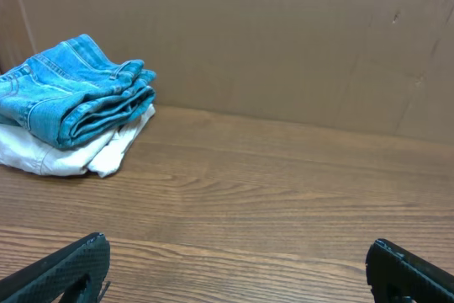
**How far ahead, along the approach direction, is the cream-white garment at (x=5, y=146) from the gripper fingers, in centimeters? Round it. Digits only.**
25

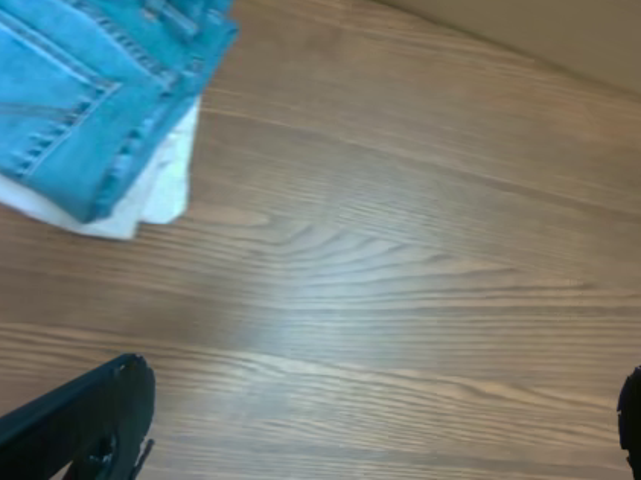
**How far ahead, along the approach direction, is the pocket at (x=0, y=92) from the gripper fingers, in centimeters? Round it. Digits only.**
25

